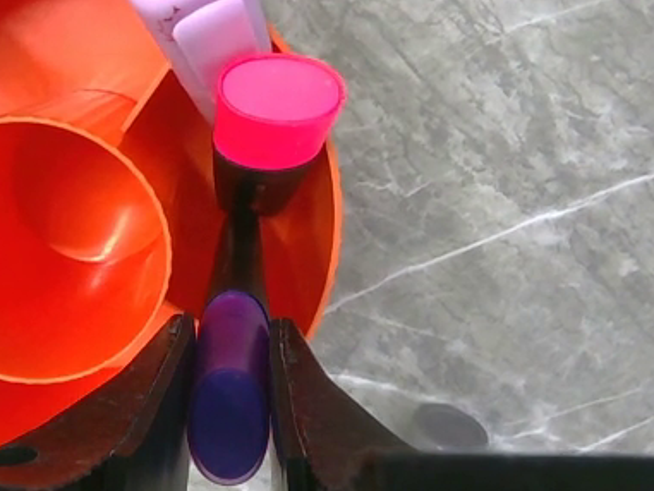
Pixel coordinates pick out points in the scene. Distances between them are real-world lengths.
Query: Report the point-to-point distance between the spot at column 356, row 289 and the spot at column 426, row 196.
Result: 4.8 cm
Query: In this photo, does the spot at column 637, row 47 lie less than 60 cm from the point the shot was taken from? Return a boolean.
Result: true
Query: Let me know the depth of the spot at column 133, row 366.
Result: 10.8 cm
Query: How far is the spot at column 356, row 289 from where the picture was taken?
Result: 28.6 cm
Query: Distance of the spot at column 445, row 440 from camera < 20 cm? Return a boolean.
Result: false
Query: Can you tell how far the spot at column 378, row 48 is from the camera?
Result: 25.9 cm
